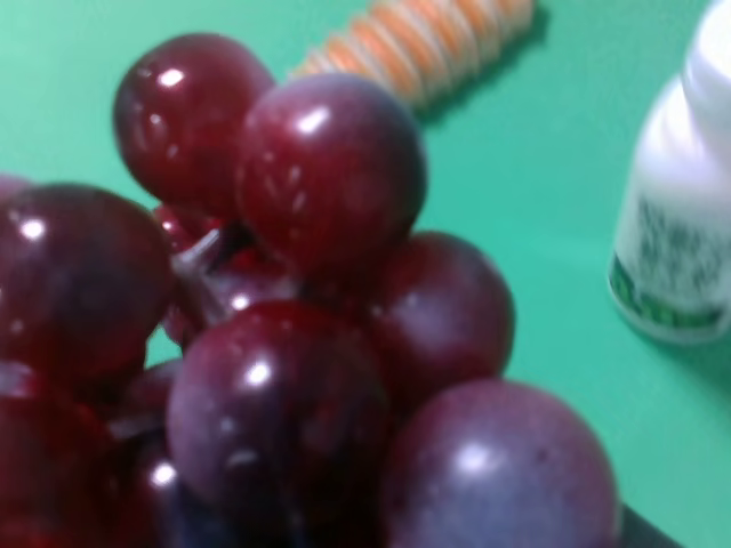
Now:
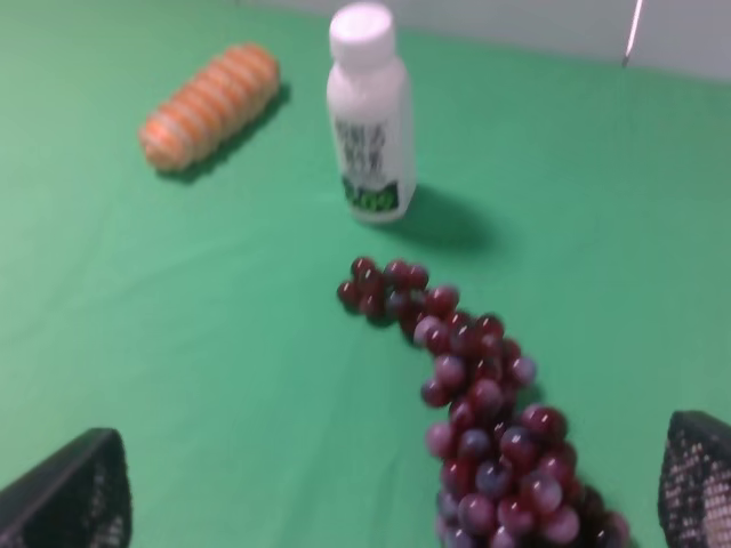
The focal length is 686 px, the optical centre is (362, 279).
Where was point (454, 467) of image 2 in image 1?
out of view
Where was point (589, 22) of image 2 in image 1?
out of view
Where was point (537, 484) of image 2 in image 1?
out of view
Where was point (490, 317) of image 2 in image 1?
out of view
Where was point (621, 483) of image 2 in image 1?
out of view
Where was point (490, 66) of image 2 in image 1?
out of view
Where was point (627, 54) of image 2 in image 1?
out of view
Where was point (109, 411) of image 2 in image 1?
out of view
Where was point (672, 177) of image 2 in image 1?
out of view
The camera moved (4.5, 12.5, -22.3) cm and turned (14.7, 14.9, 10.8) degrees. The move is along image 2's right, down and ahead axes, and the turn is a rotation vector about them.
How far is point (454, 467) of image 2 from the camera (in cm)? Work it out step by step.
Same point in image 1: out of view, so can't triangulate
Estimated depth ≈ 34.9 cm
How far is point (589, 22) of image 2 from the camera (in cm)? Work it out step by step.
Same point in image 1: out of view, so can't triangulate
Estimated depth ≈ 61.2 cm
